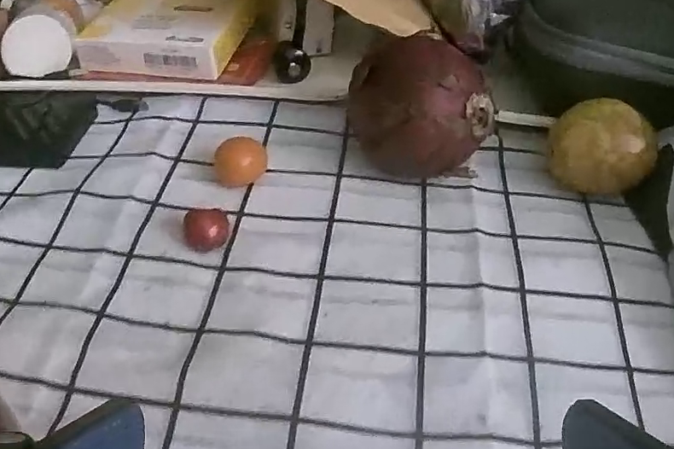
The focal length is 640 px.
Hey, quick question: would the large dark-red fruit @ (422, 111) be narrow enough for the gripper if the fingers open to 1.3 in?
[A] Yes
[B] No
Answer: B
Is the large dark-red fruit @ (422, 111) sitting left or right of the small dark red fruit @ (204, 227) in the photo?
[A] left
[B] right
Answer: B
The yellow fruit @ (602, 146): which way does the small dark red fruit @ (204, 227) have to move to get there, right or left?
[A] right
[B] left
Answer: A
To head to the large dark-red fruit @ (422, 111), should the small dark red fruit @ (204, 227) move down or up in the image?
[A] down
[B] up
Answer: B
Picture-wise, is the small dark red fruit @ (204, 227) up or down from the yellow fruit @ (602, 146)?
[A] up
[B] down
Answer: B
